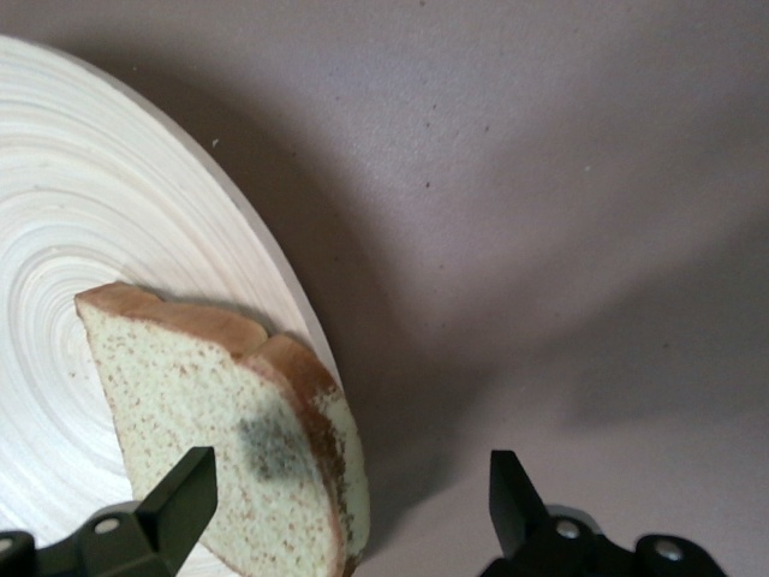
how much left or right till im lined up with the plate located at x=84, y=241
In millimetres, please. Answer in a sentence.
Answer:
To be in line with the plate located at x=84, y=241, the fingertips should slide 123 millimetres to the left.
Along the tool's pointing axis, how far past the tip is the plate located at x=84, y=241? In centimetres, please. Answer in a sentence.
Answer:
Looking down the gripper's axis, the fingertips are behind the plate located at x=84, y=241 by 5.0 centimetres.
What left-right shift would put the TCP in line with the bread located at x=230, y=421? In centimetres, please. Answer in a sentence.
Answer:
Relative to the jaws, the side-to-side position of the bread located at x=230, y=421 is 4.1 centimetres to the left.
